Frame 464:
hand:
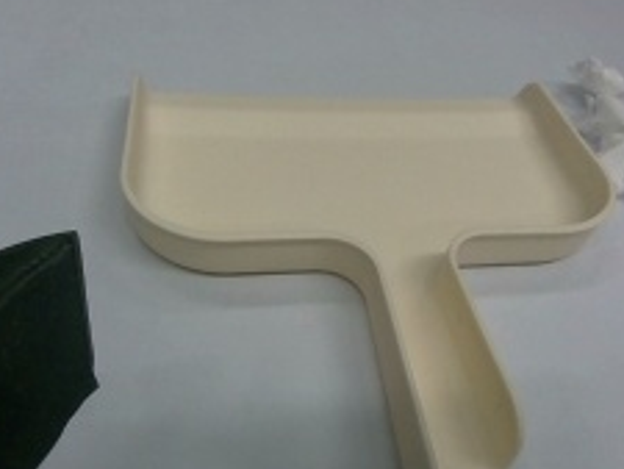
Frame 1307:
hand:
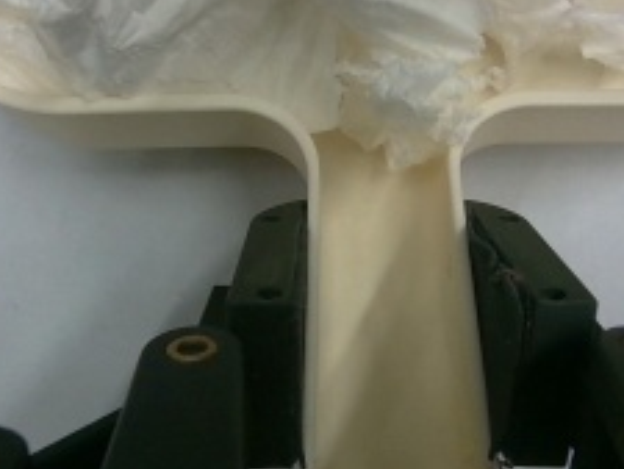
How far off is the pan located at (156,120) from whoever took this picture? Roughly 9.9 centimeters from the viewpoint.
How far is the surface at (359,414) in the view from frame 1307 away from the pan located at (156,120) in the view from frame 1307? Looks like 5.7 centimeters.
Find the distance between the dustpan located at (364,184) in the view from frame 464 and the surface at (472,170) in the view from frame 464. Roughly 4.7 centimeters in a straight line.
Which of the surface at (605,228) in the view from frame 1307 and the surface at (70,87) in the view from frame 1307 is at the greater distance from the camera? The more distant is the surface at (605,228) in the view from frame 1307.
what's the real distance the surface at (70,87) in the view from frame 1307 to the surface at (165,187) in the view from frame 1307 ~3.9 centimeters
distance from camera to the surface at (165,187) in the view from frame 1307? That's 14.1 centimeters.
